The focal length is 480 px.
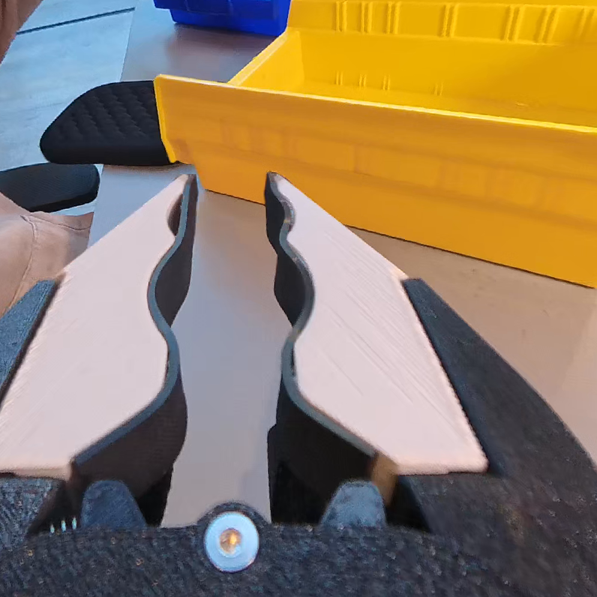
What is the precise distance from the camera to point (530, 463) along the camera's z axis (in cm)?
7.2

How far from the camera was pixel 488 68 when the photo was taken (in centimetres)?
39.3

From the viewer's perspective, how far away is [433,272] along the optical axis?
0.987ft

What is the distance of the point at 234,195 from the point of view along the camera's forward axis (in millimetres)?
353

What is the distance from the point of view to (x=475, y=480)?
0.07 m

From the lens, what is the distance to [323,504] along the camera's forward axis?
223 millimetres

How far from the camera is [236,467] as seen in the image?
236 mm

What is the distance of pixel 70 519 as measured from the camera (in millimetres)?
65
